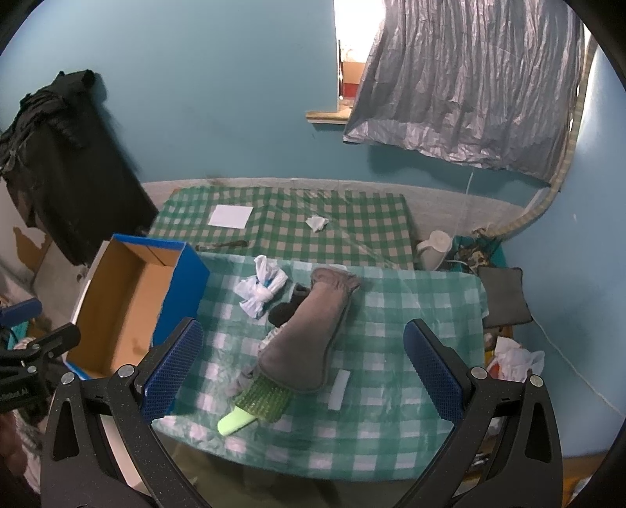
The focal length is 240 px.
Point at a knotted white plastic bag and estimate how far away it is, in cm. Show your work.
Pixel: (261, 291)
Endpoints: (242, 308), (277, 262)
Span in pixels = sqrt((277 - 242)^2 + (308 - 262)^2) = 58 px
True span: about 10.2 cm
Depth = focal length * true span / span in pixels = 240 * 10.2 / 58 = 42.2 cm
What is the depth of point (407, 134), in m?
0.680
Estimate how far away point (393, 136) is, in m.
0.686
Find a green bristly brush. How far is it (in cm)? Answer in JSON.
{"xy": [258, 402], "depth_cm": 30.7}
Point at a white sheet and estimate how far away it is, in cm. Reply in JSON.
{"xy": [231, 216], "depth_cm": 100.4}
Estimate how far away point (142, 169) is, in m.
1.040
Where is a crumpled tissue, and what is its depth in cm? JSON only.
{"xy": [317, 222], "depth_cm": 92.9}
